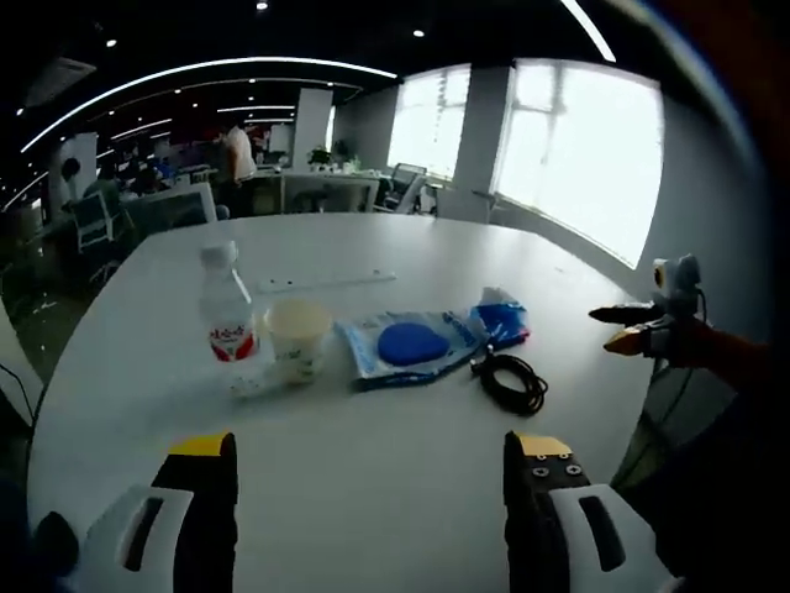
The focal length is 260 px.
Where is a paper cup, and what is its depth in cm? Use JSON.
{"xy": [298, 324], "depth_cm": 28.1}
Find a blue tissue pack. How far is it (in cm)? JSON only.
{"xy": [495, 321], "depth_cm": 42.7}
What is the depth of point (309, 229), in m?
0.756
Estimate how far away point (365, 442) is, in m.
0.255
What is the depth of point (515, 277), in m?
0.640
